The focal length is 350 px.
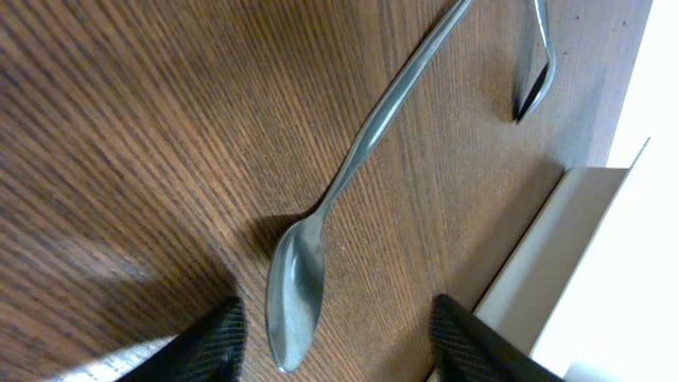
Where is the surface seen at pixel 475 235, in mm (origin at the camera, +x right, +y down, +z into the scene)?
(84, 27, 212)

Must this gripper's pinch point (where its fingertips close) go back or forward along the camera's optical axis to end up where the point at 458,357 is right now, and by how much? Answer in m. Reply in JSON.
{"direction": "back", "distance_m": 0.020}

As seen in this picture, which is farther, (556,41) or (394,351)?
(556,41)

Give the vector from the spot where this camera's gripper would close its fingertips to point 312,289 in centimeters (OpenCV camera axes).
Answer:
(-0.7, -0.5, 0.7)

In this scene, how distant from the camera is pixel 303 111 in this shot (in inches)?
3.68

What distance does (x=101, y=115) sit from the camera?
0.06 metres

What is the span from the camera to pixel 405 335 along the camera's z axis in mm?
187

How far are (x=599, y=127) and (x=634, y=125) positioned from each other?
12.2 centimetres

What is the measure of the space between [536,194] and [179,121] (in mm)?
283

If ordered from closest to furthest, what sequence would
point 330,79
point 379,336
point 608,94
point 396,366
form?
1. point 330,79
2. point 379,336
3. point 396,366
4. point 608,94

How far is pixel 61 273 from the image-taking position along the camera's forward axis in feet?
0.22

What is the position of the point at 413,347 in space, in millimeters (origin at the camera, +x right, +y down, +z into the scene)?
(42, 91, 200)

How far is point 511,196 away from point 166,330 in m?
0.23

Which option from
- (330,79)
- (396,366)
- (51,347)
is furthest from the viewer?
(396,366)

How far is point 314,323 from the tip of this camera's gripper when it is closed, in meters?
0.01

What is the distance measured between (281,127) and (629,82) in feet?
1.62

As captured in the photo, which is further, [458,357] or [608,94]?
[608,94]

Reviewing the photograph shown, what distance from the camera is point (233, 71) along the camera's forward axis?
0.08 meters

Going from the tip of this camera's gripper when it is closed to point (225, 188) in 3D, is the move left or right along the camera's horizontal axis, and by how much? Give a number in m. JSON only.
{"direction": "left", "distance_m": 0.027}

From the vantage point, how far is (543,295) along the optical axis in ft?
0.75

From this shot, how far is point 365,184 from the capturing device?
0.12 m

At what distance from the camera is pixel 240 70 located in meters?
0.08

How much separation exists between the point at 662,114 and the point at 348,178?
50.1 centimetres

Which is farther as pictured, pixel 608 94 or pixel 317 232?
pixel 608 94

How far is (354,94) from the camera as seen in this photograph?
104 mm

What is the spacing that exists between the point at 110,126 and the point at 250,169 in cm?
3.2

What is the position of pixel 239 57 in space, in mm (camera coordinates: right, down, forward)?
(-23, -30, 76)
